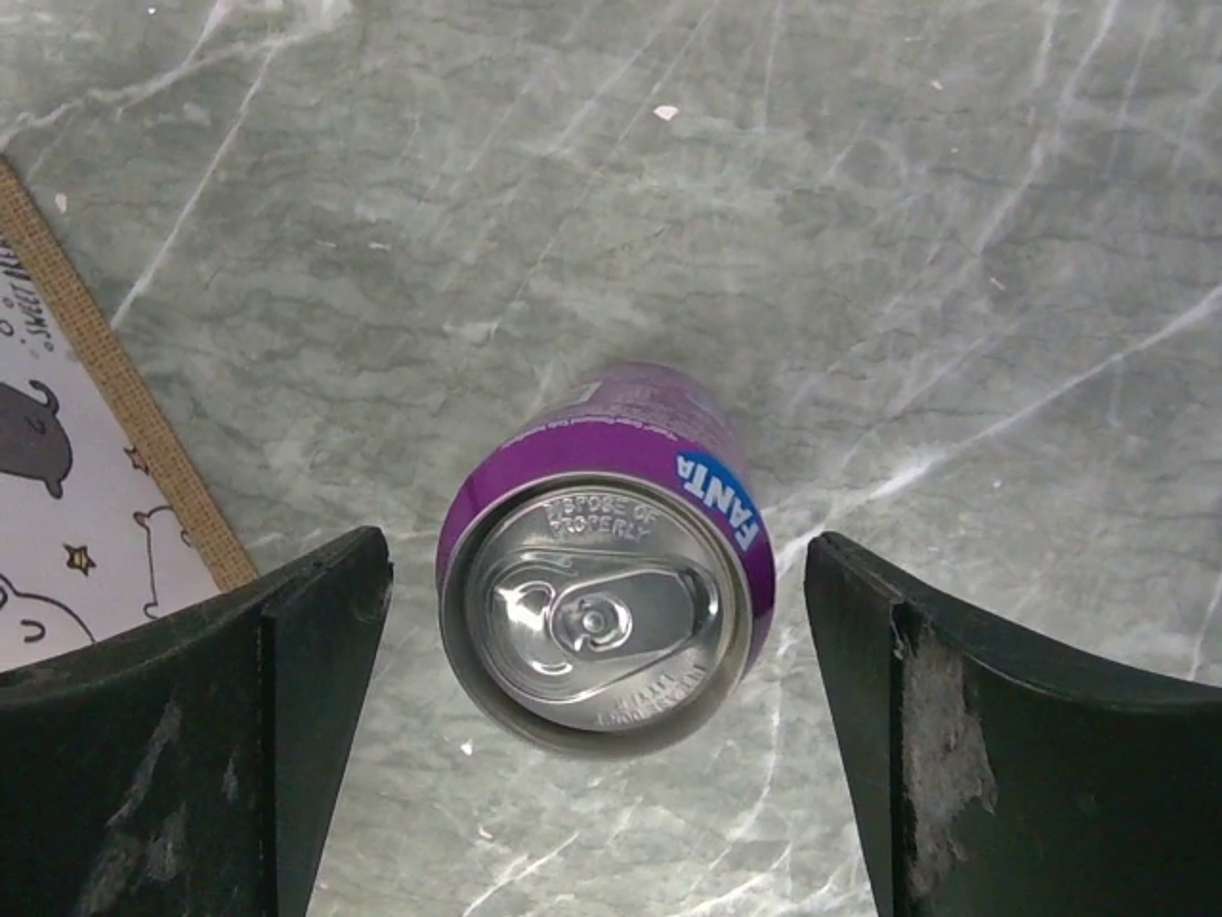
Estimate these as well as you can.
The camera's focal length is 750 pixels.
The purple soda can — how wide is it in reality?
0.061 metres
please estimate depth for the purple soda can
0.126 metres
